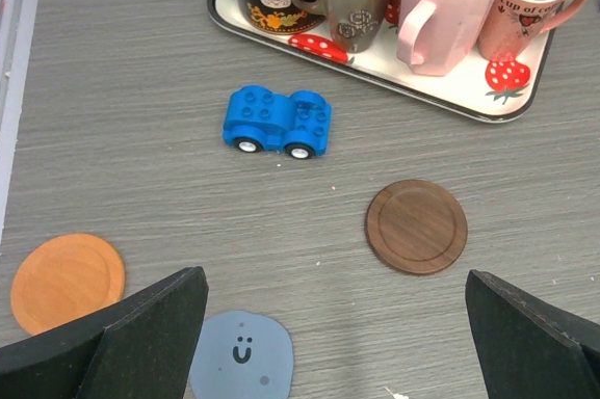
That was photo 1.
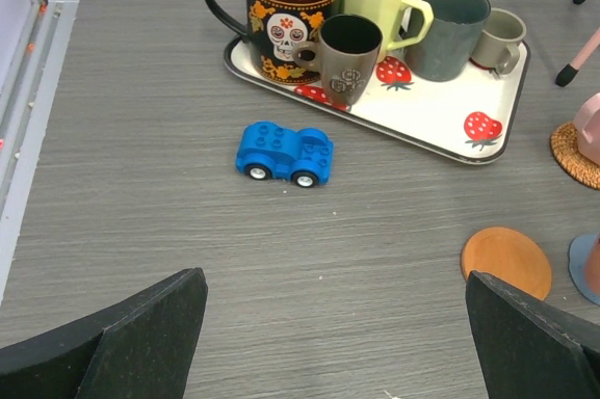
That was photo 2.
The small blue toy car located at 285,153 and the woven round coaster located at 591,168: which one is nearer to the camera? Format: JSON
{"answer": "small blue toy car"}
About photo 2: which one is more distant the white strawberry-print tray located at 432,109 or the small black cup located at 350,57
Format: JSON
{"answer": "white strawberry-print tray"}
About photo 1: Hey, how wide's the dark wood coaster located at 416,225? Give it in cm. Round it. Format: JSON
{"answer_cm": 9}
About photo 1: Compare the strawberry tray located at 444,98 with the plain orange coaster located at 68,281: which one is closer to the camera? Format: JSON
{"answer": "plain orange coaster"}
